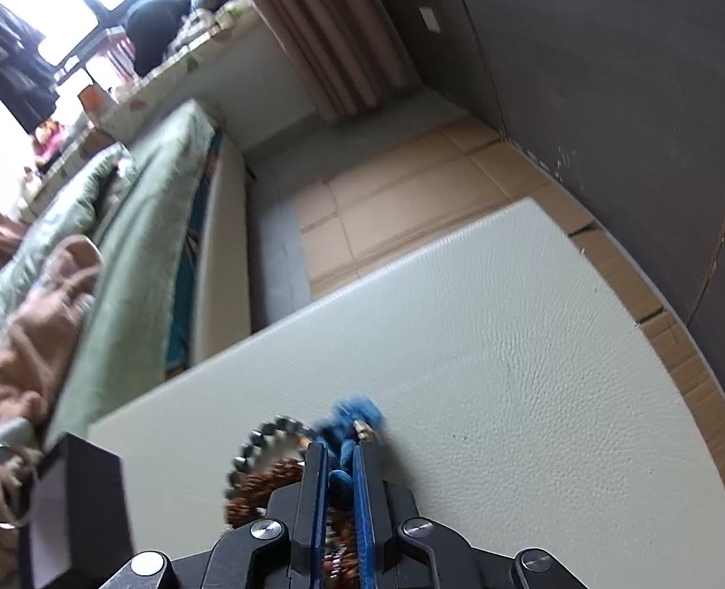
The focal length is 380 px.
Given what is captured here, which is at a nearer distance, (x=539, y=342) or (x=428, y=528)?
(x=428, y=528)

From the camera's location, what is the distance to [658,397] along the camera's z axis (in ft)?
0.424

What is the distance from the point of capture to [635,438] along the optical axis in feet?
0.411

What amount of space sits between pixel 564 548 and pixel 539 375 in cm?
8.0

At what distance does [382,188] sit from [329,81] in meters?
0.574

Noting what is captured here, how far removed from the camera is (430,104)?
1337 mm

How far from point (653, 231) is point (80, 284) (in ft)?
3.105

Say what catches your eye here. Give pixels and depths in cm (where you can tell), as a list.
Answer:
- grey bead bracelet (263, 433)
- thin silver ring (10, 489)
- blue braided bracelet (350, 421)
- brown seed bracelet (263, 483)
- cream table (518, 377): 16.8 cm

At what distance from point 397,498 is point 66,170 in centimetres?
193.4

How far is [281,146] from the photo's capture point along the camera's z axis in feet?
5.177

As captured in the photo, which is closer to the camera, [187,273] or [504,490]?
[504,490]

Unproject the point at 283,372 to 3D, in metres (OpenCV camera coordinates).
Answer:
(-0.049, 0.048, 0.233)

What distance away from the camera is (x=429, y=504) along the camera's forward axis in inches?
5.90

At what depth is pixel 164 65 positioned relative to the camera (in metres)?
1.218

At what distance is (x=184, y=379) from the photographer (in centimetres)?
27.1

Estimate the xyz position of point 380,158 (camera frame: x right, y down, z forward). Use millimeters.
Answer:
(62, -451, 1213)

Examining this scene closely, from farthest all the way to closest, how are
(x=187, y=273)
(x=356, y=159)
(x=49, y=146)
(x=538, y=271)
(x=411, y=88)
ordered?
(x=49, y=146) → (x=411, y=88) → (x=356, y=159) → (x=187, y=273) → (x=538, y=271)

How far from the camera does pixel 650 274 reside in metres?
0.584
